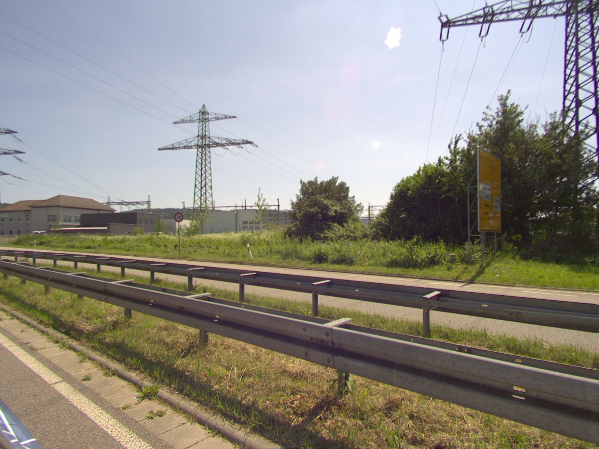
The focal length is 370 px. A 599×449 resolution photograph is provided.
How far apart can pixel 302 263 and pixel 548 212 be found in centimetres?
1432

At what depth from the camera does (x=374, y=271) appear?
16814 millimetres

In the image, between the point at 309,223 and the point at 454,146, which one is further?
the point at 309,223

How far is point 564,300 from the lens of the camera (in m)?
9.65

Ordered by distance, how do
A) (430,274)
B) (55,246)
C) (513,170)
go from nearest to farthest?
(430,274), (513,170), (55,246)

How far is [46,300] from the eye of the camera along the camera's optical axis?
754cm

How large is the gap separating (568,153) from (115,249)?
39.0m

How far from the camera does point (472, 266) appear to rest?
15.5 meters

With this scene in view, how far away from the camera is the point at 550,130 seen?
69.2ft

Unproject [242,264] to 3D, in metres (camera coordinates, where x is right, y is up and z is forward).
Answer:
(-3.42, -2.34, 22.48)

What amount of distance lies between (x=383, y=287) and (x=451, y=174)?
14154mm

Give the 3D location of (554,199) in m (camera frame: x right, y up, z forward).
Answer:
(13.94, 1.34, 20.63)

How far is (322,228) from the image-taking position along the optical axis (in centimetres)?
3014

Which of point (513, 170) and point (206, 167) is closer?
point (513, 170)

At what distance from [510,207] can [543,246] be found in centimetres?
447

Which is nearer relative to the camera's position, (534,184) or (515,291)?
(515,291)

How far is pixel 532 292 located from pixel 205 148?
5987 centimetres

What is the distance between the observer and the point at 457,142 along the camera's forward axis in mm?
23489

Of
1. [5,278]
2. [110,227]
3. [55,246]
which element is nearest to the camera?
[5,278]

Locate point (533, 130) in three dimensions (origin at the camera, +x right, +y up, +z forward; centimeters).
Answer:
(1301, 509, 2096)

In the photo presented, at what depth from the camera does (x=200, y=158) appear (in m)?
66.3

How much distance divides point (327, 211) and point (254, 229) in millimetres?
12485

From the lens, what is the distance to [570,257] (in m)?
18.0
